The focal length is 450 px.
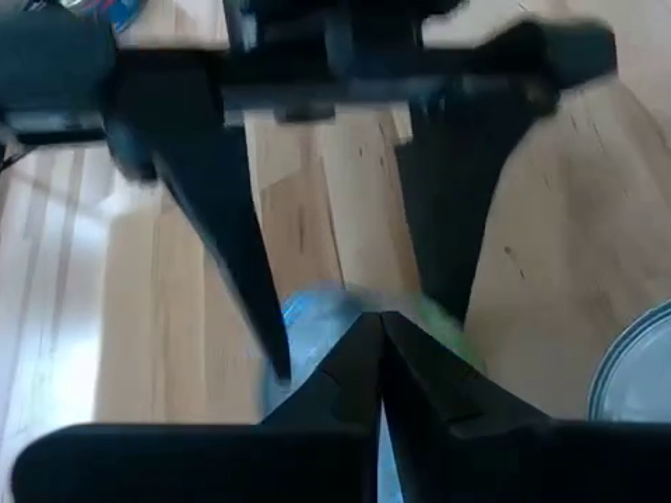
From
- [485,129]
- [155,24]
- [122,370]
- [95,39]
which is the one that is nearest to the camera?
[95,39]

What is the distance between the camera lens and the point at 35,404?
299mm

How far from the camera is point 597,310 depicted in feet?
0.524

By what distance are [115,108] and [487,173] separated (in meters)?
0.103

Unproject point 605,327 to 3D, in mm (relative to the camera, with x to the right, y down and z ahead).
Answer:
(95, 27, 157)

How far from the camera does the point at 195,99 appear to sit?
0.104m

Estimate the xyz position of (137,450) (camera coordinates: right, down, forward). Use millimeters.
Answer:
(-15, 15, 35)

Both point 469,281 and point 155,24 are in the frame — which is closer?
point 469,281

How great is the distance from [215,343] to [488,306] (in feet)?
0.466

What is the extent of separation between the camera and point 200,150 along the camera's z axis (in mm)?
106

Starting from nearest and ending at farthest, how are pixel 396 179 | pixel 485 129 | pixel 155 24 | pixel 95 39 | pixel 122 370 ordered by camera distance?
pixel 95 39, pixel 485 129, pixel 396 179, pixel 122 370, pixel 155 24

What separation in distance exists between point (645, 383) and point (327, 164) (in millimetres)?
178

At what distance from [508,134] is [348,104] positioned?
4.8 cm

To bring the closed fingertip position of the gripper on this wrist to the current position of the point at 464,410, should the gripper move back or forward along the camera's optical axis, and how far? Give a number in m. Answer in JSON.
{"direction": "back", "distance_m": 0.048}

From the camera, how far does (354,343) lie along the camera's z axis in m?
0.086

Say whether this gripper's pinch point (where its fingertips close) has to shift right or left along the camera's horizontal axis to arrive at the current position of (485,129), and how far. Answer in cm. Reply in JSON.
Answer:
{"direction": "right", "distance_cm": 3.2}

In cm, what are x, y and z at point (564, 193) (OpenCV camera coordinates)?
(9.2, -2.3, 18.1)

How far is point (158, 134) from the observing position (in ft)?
0.332

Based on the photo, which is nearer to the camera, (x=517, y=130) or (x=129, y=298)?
(x=517, y=130)

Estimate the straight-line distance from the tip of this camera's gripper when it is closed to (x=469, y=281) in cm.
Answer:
4.9

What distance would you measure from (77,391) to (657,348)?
304 mm

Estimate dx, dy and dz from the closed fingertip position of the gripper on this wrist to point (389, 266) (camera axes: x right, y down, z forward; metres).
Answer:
(0.013, -0.013, 0.099)

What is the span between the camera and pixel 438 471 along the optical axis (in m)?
0.063

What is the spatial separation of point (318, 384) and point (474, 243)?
0.302 ft

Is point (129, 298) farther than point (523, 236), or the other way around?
point (129, 298)

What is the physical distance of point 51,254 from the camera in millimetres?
359

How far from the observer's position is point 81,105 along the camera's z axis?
0.307 feet
